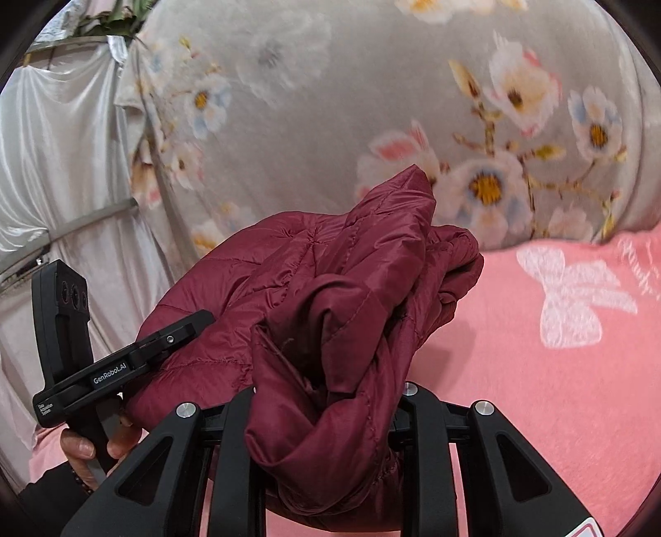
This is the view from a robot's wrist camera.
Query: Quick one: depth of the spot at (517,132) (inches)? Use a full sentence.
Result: From the lens, the spot at (517,132) is about 12.0 inches away.
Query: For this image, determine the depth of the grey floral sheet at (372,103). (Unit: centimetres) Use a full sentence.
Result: Measured from the camera, the grey floral sheet at (372,103) is 35.4 centimetres away.
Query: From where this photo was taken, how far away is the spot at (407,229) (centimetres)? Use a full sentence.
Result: The spot at (407,229) has a depth from the camera of 10.5 centimetres.
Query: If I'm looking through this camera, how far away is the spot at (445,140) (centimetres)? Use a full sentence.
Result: Measured from the camera, the spot at (445,140) is 36.3 centimetres away.
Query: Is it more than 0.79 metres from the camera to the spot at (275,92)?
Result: no
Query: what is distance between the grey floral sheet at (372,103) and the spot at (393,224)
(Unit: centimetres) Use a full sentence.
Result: Between the grey floral sheet at (372,103) and the spot at (393,224), the distance is 36.3 centimetres.
